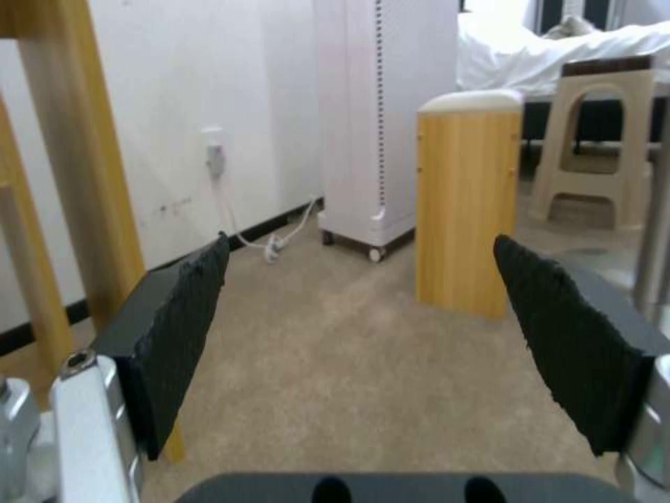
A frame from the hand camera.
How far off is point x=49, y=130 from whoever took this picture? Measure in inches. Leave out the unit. 23.8
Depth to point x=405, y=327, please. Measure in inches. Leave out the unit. 34.8
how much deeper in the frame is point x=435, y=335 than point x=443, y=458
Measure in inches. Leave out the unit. 11.0
